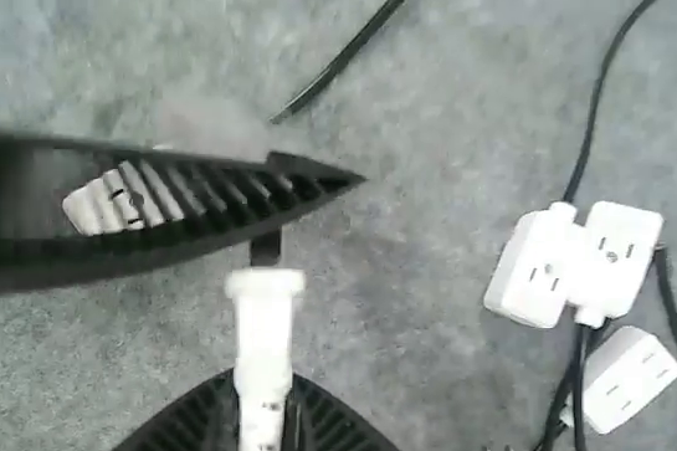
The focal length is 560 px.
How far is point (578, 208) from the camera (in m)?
0.272
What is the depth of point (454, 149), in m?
0.258
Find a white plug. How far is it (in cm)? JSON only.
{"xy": [630, 369], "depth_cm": 26.2}
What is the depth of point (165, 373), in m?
0.245
